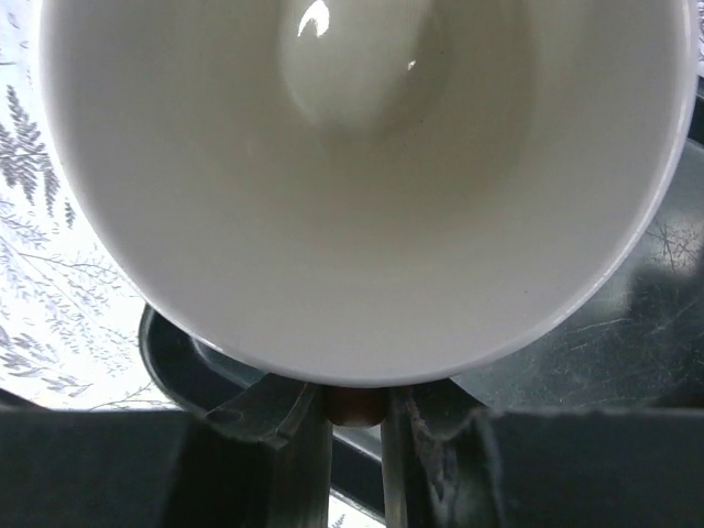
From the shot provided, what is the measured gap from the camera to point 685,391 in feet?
0.697

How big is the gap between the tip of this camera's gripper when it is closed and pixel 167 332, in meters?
0.145

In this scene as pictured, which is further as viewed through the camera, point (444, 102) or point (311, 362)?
point (444, 102)

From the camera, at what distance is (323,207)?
0.109 meters

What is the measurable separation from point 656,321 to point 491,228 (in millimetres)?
164

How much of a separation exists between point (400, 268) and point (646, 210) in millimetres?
43

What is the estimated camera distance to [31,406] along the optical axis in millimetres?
318

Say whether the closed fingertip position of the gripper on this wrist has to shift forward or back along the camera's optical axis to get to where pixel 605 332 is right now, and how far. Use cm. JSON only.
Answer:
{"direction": "forward", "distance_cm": 6.4}

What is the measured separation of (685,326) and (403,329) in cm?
18.4

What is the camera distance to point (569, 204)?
0.075 metres

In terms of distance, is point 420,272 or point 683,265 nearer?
point 420,272

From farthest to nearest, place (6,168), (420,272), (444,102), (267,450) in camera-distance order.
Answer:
1. (6,168)
2. (444,102)
3. (420,272)
4. (267,450)

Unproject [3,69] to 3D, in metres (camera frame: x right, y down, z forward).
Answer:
(-0.177, -0.099, 0.244)

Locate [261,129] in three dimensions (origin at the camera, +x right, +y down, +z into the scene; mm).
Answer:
(-21, -32, 113)

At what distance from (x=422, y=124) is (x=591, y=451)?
11.4cm

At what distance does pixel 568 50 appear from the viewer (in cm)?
7.6

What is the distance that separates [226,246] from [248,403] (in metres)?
0.028

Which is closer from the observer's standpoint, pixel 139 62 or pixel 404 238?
pixel 139 62

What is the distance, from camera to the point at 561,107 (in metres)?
0.079

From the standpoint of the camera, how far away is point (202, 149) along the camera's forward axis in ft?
0.289

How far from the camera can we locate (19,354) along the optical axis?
30.4cm

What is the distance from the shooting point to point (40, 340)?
297mm

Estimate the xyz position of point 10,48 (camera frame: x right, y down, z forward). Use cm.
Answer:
(-17.1, -10.7, 23.9)

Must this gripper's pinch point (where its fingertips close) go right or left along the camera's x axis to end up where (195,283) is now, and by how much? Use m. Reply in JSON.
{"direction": "left", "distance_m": 0.027}

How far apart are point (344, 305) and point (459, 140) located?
0.170ft

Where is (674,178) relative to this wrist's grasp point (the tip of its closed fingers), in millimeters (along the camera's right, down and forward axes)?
(128, -54, 39)

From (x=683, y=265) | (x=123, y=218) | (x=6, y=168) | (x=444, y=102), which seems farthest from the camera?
(x=6, y=168)
